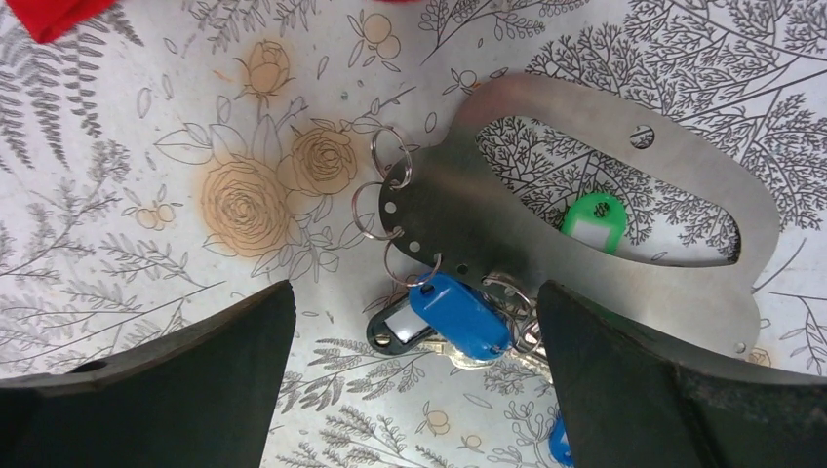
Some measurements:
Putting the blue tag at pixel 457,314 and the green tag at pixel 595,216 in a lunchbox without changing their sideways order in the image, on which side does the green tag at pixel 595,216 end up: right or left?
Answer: right
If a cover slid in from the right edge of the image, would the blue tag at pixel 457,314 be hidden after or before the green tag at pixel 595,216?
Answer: after
